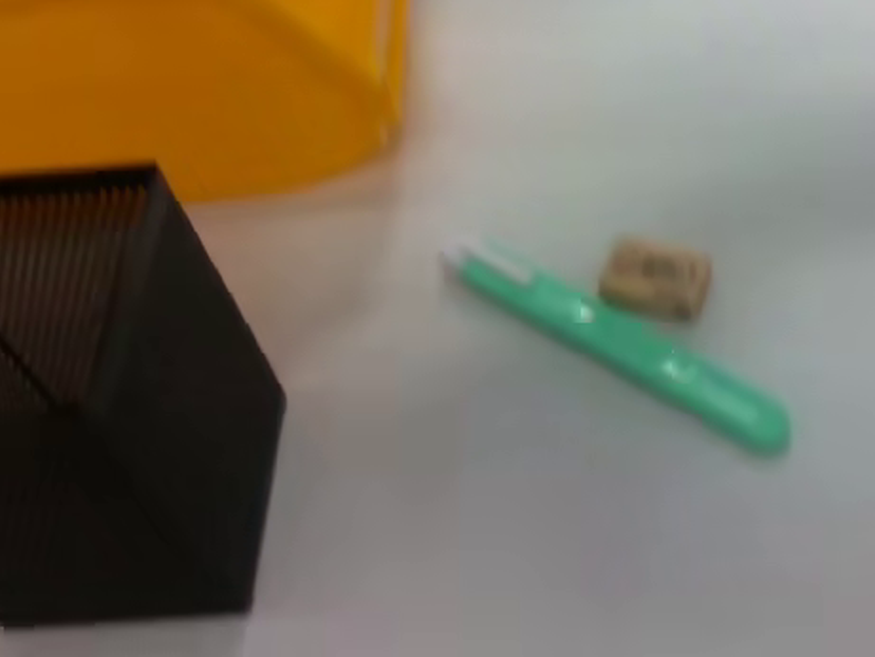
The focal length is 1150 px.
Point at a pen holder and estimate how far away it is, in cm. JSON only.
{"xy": [131, 401], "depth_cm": 25.6}
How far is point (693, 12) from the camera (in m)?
0.468
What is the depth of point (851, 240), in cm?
38.3
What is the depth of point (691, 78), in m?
0.443
